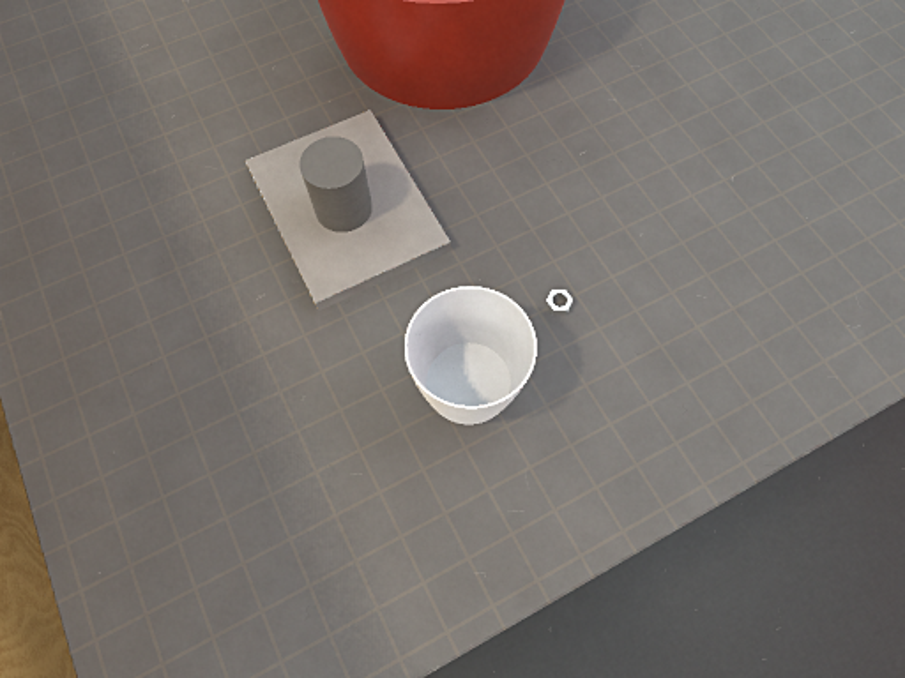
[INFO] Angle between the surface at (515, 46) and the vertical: 7°
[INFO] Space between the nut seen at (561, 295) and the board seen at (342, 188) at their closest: 9.5 centimeters
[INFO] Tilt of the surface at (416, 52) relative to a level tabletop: 84°
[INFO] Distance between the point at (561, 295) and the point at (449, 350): 10.5 centimeters
